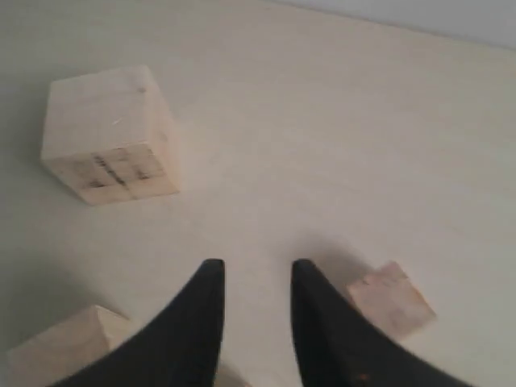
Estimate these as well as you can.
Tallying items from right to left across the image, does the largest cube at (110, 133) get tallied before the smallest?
no
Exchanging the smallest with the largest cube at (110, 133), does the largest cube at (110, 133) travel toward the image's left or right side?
right
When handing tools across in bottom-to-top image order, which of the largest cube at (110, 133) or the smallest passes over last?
the largest cube
